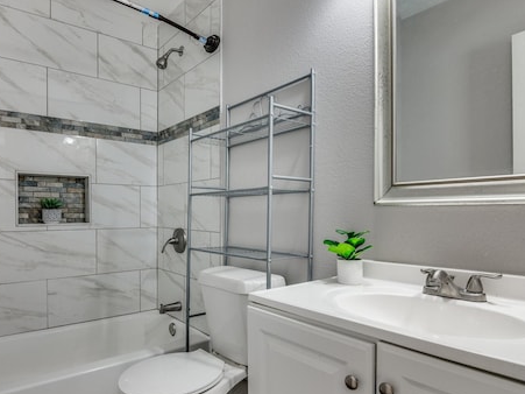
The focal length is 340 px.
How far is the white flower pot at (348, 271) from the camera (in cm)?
117.1
